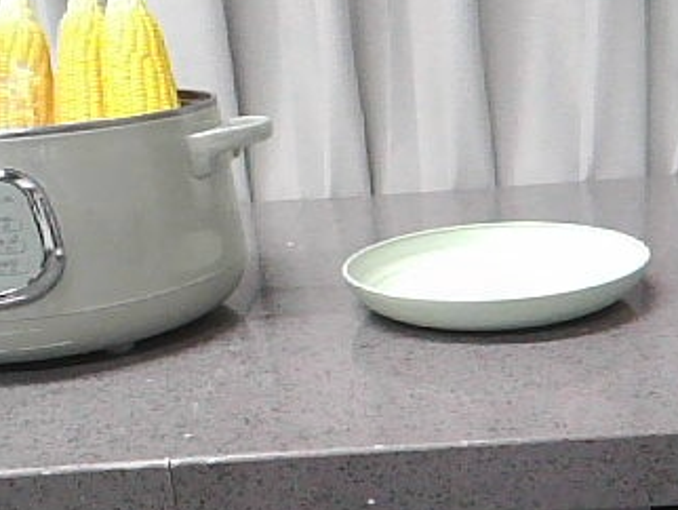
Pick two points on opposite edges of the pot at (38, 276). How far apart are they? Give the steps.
Real span ≈ 12.1 cm
Endpoints: (27, 131), (45, 356)
Span in the image = sqrt((45 - 27)^2 + (356 - 131)^2) = 226 px
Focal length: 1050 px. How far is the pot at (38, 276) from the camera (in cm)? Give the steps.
Distance from the camera = focal length * real span / span in the image = 1050 * 12.1 / 226 = 56.2 cm
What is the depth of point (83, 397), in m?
0.570
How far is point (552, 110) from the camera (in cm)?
106.4
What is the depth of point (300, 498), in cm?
49.3
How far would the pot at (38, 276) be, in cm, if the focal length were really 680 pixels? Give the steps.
Distance from the camera = focal length * real span / span in the image = 680 * 12.1 / 226 = 36.4 cm
